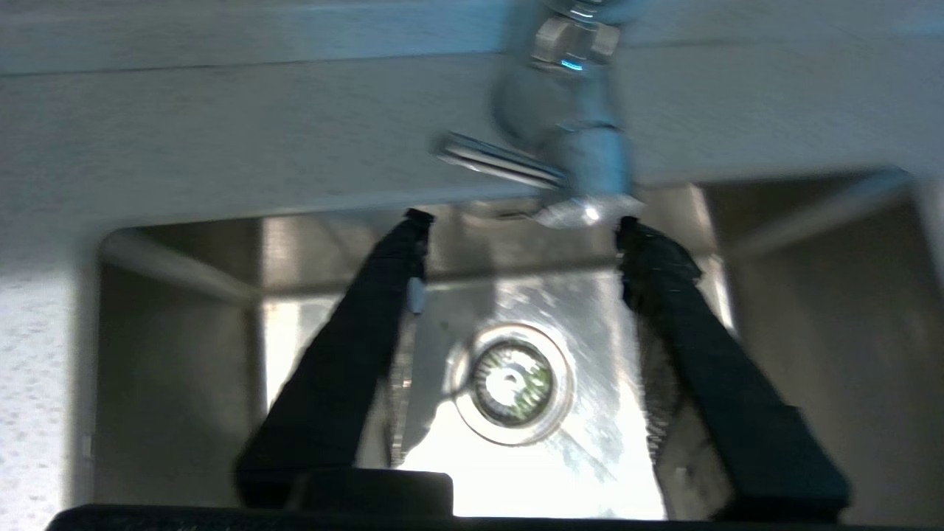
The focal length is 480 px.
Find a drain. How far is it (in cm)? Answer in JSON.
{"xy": [512, 380], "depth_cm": 46.0}
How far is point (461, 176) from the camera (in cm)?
27.0
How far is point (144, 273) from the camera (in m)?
0.285
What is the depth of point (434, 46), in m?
0.268
